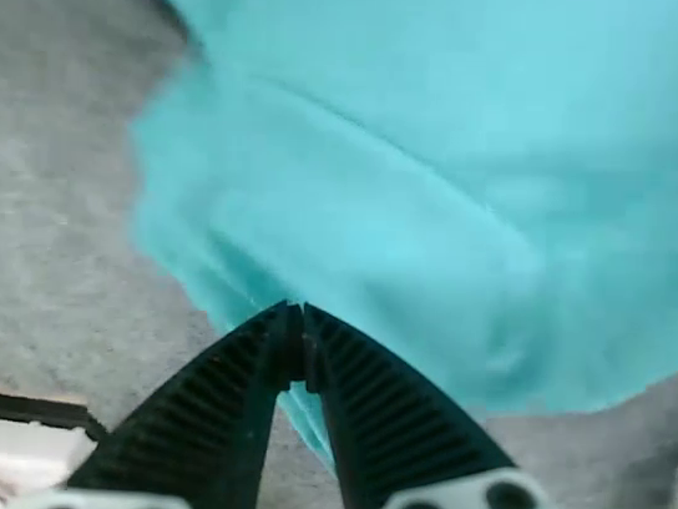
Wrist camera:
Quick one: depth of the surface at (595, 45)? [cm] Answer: 12.2
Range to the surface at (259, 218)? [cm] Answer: 15.2
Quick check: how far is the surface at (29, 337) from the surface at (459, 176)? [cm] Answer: 14.2
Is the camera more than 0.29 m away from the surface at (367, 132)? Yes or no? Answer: No
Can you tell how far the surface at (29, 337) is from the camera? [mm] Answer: 181
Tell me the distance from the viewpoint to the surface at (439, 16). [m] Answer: 0.122
